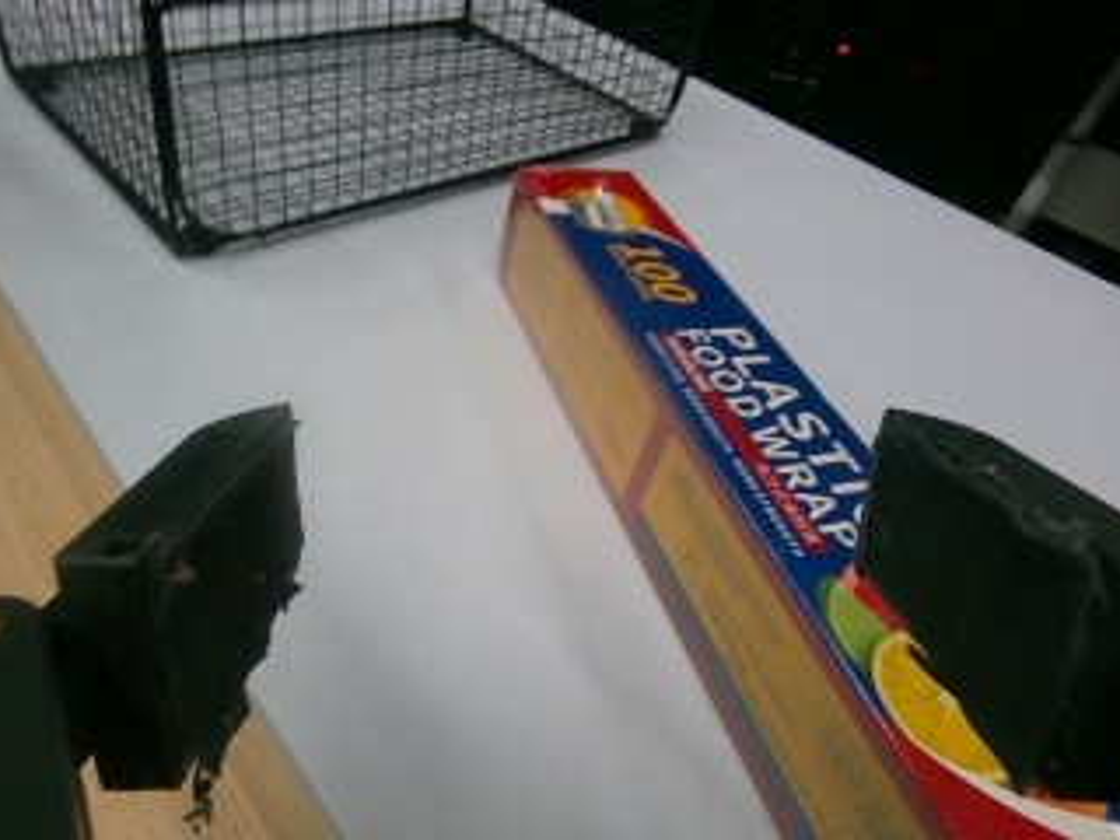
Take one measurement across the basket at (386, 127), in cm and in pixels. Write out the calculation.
Actual size ~ 33.4 cm
Opposite edges: (57, 127), (659, 127)
Size in pixels = 659 - 57 = 602 px
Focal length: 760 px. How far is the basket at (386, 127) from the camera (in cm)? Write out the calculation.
Depth = focal length * actual size / size in pixels = 760 * 33.4 / 602 = 42.2 cm
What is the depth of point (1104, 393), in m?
0.350
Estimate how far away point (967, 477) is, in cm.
7.8
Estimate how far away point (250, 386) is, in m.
0.266
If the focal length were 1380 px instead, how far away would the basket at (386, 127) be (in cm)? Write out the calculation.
Depth = focal length * actual size / size in pixels = 1380 * 33.4 / 602 = 76.6 cm
